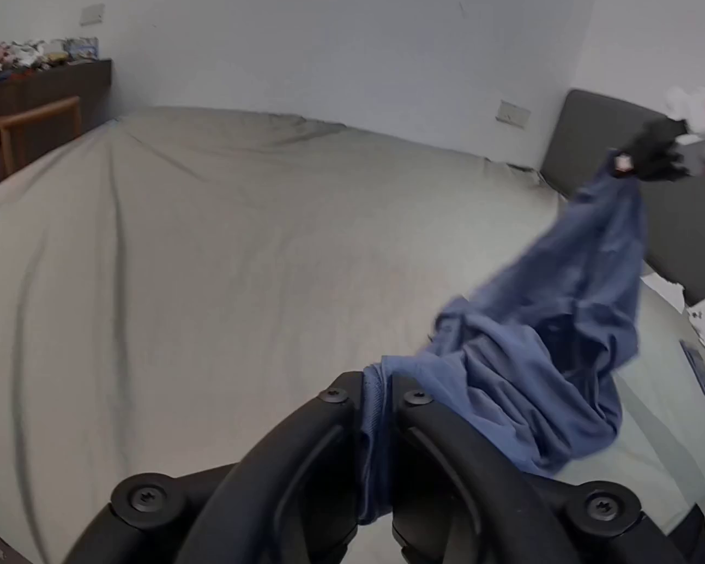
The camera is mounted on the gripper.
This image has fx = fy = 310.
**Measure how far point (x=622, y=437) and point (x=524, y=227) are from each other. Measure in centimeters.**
59.9cm

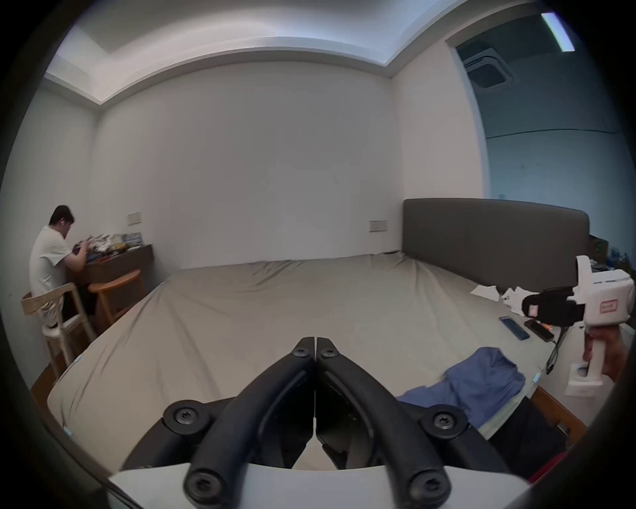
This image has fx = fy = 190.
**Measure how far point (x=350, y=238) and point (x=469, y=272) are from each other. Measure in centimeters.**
96.6cm

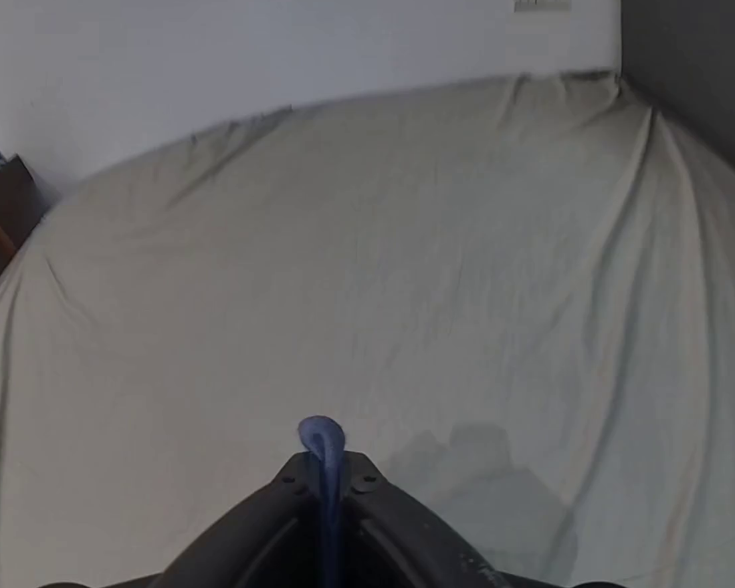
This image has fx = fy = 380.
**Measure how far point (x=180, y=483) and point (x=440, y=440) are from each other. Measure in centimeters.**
27.8cm

